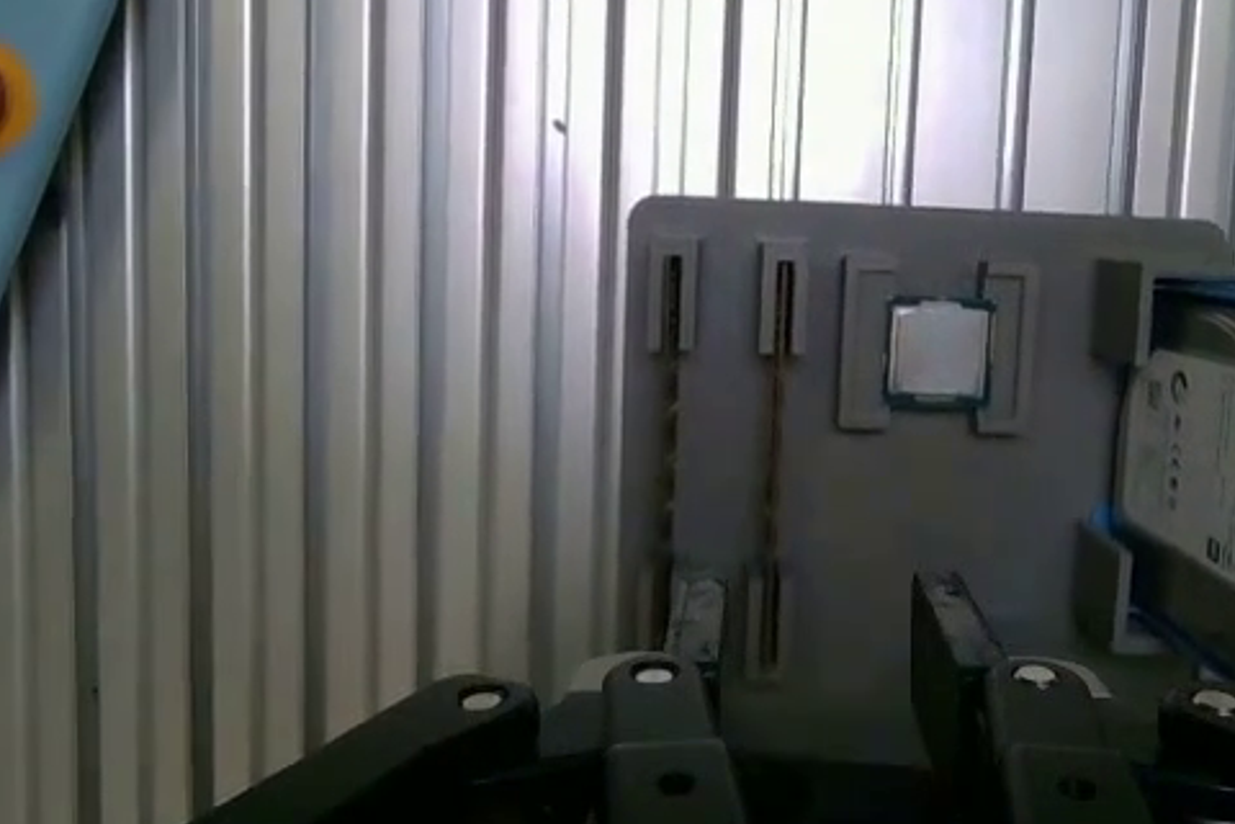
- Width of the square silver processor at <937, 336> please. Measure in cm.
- 3.3cm
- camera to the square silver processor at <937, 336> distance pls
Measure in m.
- 0.336m
